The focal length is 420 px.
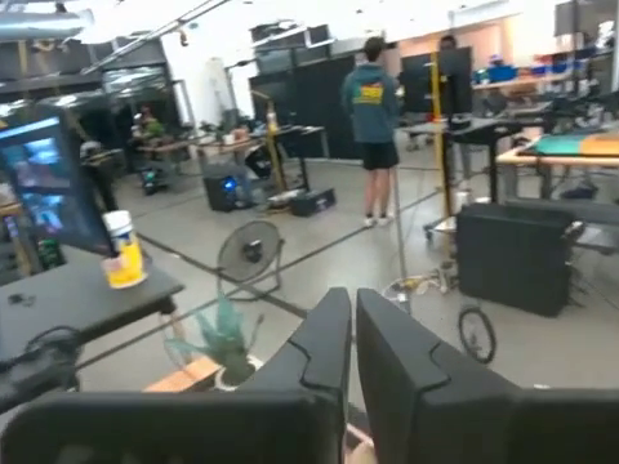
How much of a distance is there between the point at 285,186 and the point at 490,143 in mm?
2583

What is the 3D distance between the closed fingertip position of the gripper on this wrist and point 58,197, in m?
1.236

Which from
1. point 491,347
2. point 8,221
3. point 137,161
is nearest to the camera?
point 491,347

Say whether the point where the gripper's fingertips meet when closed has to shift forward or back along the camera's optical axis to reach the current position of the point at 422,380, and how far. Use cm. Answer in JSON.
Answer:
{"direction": "back", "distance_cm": 4.6}

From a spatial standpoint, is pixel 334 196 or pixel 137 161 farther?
pixel 137 161

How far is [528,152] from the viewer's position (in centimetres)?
232.4

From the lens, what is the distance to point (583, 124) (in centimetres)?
257.0

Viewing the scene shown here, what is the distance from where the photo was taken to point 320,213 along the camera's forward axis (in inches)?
185.06

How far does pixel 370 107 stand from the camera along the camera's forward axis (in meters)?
3.489

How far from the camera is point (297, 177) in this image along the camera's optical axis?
197.75 inches

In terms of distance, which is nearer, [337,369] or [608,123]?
[337,369]

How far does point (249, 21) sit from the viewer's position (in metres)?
5.247

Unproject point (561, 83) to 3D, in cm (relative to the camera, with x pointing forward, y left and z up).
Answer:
(376.0, -230.1, 135.9)

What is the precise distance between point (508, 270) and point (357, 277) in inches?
45.00

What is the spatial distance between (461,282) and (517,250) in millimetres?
468

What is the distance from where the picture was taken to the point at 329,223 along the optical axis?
4354 mm

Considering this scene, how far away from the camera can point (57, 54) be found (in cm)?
531.1

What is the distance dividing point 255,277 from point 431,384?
3.420 metres

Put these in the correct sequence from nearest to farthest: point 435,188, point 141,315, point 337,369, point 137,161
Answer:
point 337,369, point 141,315, point 435,188, point 137,161

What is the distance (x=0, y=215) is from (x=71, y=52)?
302.0 centimetres

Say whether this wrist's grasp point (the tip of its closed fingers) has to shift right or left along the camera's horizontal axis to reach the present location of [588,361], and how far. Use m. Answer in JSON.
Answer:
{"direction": "right", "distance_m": 1.305}

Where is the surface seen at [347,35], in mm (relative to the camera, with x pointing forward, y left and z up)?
(4954, -453, 2337)

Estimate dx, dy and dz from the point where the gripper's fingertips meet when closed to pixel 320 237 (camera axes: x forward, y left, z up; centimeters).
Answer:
(394.5, -9.5, -3.7)

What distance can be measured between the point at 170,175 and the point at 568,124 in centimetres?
513.6

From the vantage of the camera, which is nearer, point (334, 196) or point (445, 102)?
point (445, 102)

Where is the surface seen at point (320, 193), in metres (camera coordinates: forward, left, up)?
(4.693, -0.123, 0.425)

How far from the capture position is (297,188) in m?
4.976
